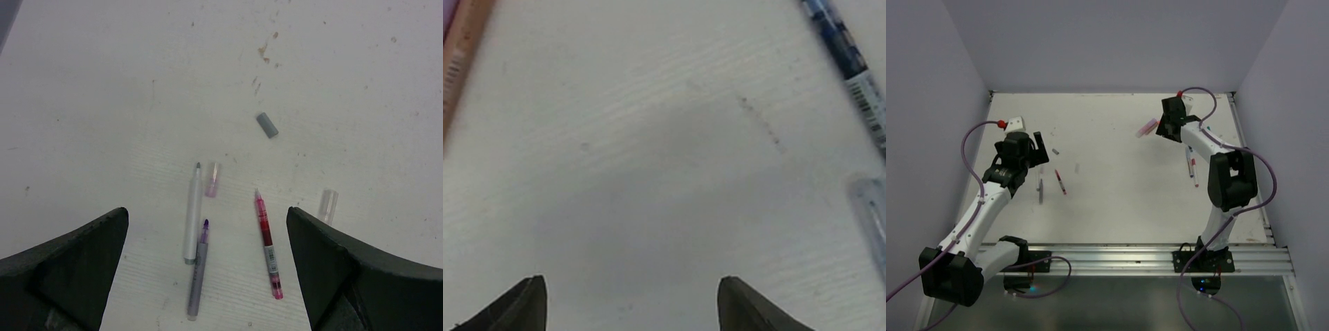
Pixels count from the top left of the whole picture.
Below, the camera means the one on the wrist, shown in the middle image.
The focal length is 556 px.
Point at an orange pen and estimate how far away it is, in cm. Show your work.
Pixel: (466, 31)
Edges: (453, 20), (484, 30)
Size in the image = √((484 − 453)² + (30 − 20)²) = 33 px
True size ≈ 1.2 cm
Distance from the camera = focal length × true size / size in the image = 556 × 1.2 / 33 = 20.2 cm
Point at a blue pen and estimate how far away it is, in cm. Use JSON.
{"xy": [850, 52], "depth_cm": 20.8}
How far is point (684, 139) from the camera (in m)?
0.22
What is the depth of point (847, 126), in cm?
21.6
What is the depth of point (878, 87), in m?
0.21
